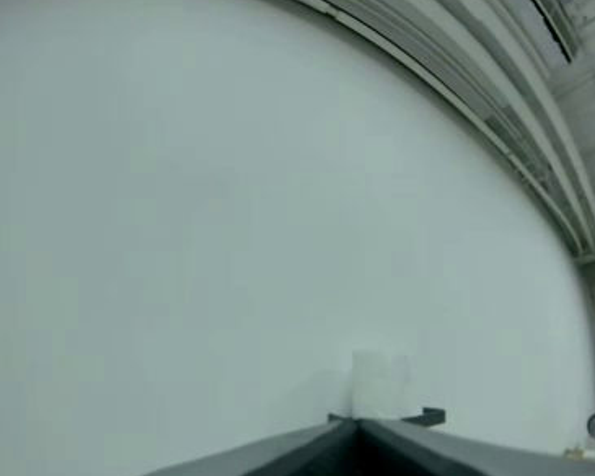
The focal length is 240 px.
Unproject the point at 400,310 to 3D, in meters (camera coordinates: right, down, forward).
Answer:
(0.222, 0.153, 0.484)

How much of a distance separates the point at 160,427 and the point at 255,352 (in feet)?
0.552

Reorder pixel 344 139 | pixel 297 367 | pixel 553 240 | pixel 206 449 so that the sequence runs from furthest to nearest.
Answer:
pixel 553 240 > pixel 344 139 > pixel 297 367 > pixel 206 449

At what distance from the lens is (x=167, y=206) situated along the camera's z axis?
0.392 meters

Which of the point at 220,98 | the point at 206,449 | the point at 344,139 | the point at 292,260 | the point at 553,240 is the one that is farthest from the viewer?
the point at 553,240

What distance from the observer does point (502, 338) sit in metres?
0.613

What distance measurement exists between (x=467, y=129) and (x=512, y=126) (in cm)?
40.0

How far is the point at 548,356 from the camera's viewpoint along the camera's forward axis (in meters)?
0.749

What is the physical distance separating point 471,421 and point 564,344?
1.387 meters

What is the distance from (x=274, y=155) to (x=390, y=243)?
32.1 centimetres

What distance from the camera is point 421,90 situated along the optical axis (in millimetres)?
1223

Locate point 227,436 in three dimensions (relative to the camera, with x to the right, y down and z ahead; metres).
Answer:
(-0.111, 0.265, 0.271)

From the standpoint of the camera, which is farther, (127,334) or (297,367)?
(297,367)

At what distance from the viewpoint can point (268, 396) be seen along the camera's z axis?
1.031ft

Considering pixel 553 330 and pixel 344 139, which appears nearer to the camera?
pixel 344 139

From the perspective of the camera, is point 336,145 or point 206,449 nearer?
point 206,449

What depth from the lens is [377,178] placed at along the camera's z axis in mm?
642

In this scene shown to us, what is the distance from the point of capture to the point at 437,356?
0.474 meters

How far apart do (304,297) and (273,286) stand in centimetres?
5.7

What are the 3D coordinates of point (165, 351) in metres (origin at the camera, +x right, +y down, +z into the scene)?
(-0.184, 0.142, 0.297)

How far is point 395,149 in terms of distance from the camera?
0.764 metres

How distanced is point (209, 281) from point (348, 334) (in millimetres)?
251

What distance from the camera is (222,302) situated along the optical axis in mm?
355
